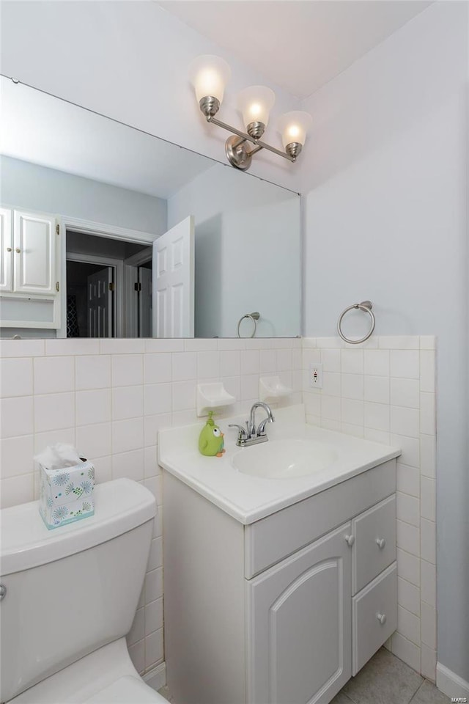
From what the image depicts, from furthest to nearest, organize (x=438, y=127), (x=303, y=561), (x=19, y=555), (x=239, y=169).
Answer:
(x=239, y=169)
(x=438, y=127)
(x=303, y=561)
(x=19, y=555)

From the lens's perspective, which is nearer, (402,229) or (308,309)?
(402,229)

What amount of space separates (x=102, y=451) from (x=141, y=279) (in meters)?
0.58

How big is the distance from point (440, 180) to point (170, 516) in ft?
4.84

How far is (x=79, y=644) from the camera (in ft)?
2.71

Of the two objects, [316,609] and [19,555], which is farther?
[316,609]

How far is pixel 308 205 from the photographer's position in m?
1.63

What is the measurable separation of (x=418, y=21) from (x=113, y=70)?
3.58 feet

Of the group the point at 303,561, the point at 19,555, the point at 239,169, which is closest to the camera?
the point at 19,555

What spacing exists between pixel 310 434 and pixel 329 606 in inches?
25.0

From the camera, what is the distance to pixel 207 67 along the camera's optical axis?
1176 millimetres

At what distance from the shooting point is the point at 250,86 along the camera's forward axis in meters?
1.43

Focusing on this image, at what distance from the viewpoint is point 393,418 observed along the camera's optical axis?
1.32 m

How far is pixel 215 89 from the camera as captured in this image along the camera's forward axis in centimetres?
120

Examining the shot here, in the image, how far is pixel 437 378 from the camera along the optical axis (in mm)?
1191

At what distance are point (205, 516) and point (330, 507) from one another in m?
0.37

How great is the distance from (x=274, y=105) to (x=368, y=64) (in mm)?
401

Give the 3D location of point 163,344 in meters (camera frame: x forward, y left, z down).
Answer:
(1.20, 0.25, -0.03)

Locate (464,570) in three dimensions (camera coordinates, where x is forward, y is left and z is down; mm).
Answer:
(1134, -766, 727)

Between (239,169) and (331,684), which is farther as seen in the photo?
(239,169)

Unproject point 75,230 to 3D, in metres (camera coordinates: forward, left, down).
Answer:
(1.02, 0.48, -0.36)

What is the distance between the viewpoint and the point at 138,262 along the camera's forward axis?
117 centimetres

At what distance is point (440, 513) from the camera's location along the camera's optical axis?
1.19 m
